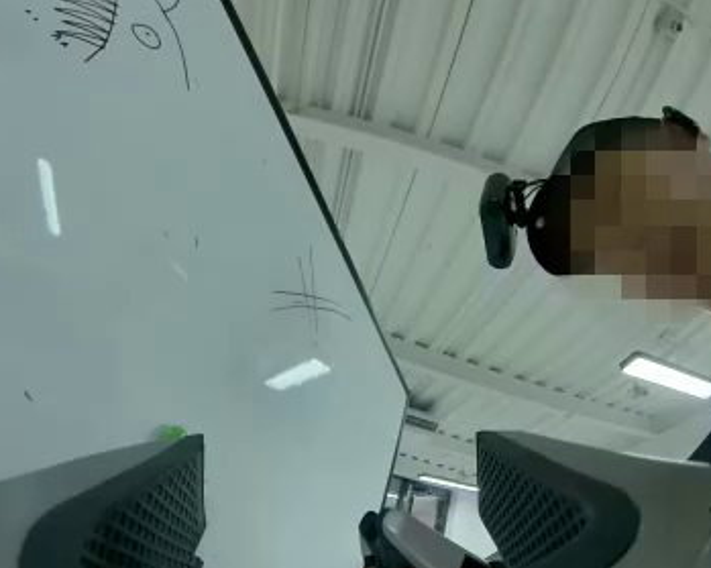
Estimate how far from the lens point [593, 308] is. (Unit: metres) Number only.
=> 1.894
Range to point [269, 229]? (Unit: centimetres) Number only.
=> 41.0
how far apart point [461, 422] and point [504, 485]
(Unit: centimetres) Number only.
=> 386.5
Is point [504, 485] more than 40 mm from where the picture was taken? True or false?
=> True
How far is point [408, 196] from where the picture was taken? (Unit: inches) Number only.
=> 69.5
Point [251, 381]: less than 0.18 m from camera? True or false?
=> False
